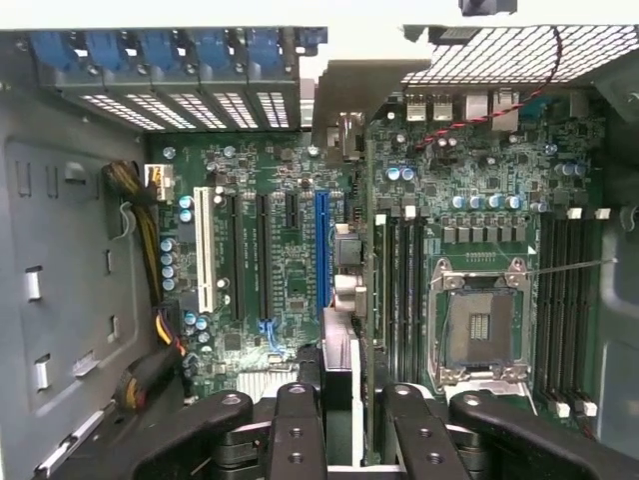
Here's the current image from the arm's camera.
(1) Give the depth of the motherboard at pixel (x=281, y=251) relative to the camera.
1. 281 mm
2. 122 mm
3. 185 mm
Solution: 1
(2) What's the z-distance of the spot at (x=630, y=230) from the camera?
1. 521 mm
2. 1024 mm
3. 265 mm
Solution: 3
(3) which is deeper the spot at (x=470, y=386) or the spot at (x=309, y=391)
1. the spot at (x=470, y=386)
2. the spot at (x=309, y=391)
Solution: 1
(4) Of the spot at (x=629, y=341) and the spot at (x=194, y=88), which lies nearer to the camera?
1. the spot at (x=194, y=88)
2. the spot at (x=629, y=341)
Solution: 1
(5) How far from the camera would you say the spot at (x=74, y=280) is?
1. 308 mm
2. 116 mm
3. 189 mm
Solution: 3
(6) Please estimate how far the motherboard at pixel (x=281, y=251) lies from the spot at (x=74, y=280).
1. 131 mm
2. 62 mm
Solution: 1
(7) How much distance separates the camera from the spot at (x=79, y=187)?
1. 133 mm
2. 194 mm
3. 92 mm
Solution: 2
(8) Estimate the distance that separates the spot at (x=194, y=88) and the spot at (x=630, y=230).
1. 290 mm
2. 160 mm
3. 88 mm
Solution: 1
